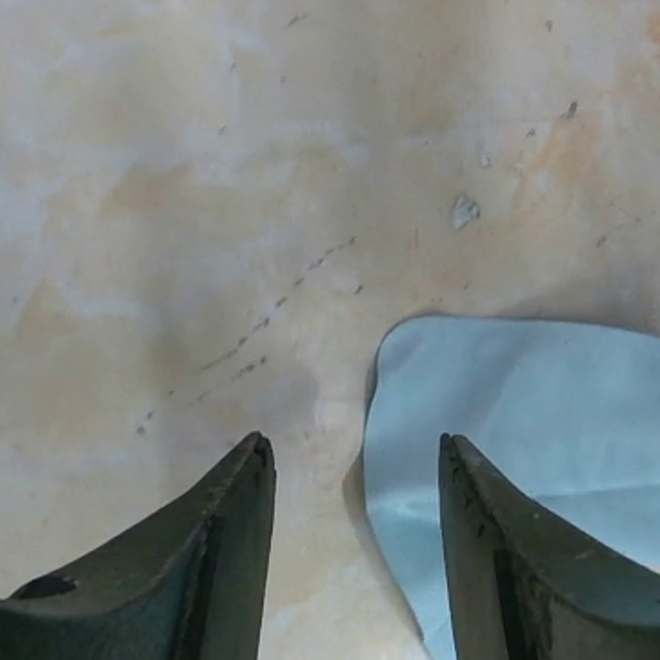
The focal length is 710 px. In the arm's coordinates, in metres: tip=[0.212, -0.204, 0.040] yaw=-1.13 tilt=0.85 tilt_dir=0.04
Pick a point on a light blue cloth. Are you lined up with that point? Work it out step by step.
Light blue cloth: at (571, 406)
Where the gripper would land if it went straight down: (309, 428)
Gap right in the image ≈ 0.080 m
Gap up in the image ≈ 0.000 m
Image right, in the arm's axes = (cos(yaw), sin(yaw)) = (cos(-1.13), sin(-1.13)) = (0.427, -0.904)
Image up, in the arm's axes = (-sin(yaw), cos(yaw)) = (0.904, 0.427)
Move = gap right × image right + gap up × image up = 0.080 × (0.427, -0.904) + 0.000 × (0.904, 0.427) = (0.034, -0.072) m
Target = tip + move = (0.212, -0.204) + (0.034, -0.072) = (0.246, -0.276) m
Distance to move = √(0.034² + (-0.072)²) = 0.080 m
Lined up (within 0.02 m)? 0.080 ≥ 0.02, so no
